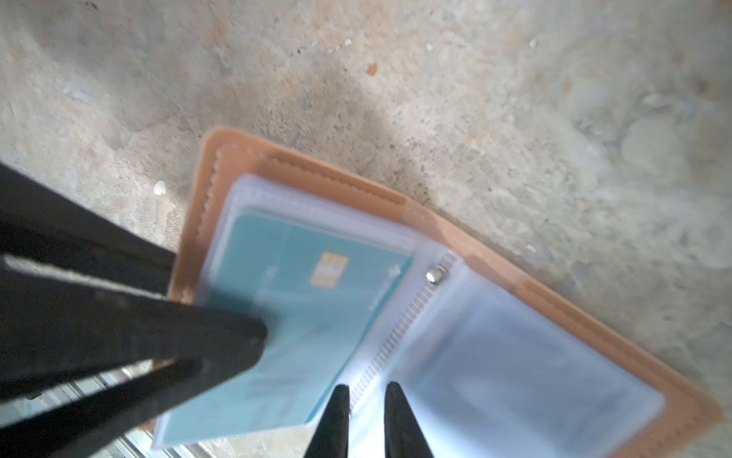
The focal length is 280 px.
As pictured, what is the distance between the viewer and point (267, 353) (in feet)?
0.295

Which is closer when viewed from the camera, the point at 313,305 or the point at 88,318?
the point at 88,318

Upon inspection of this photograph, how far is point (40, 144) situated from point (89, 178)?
0.047 metres

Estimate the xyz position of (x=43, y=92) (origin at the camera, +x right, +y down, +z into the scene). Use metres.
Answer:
(-0.182, -0.072, 0.158)

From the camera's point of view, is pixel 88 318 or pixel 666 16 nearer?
pixel 88 318

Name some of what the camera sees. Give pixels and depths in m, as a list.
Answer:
- small metal rivet (436, 274): 0.092 m
- teal credit card (306, 300): 0.086 m

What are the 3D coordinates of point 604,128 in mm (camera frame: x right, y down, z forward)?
(64, -25, 77)

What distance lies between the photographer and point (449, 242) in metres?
0.093

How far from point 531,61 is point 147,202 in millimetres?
175

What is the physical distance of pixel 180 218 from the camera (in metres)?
0.138

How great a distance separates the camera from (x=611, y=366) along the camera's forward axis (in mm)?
80

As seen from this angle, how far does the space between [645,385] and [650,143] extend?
0.063 m

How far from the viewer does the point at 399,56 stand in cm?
9.2

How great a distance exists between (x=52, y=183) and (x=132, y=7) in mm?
120

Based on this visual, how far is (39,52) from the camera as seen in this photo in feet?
0.505

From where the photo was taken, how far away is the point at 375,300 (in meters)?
0.093

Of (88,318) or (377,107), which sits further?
(377,107)

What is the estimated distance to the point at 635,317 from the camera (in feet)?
0.266
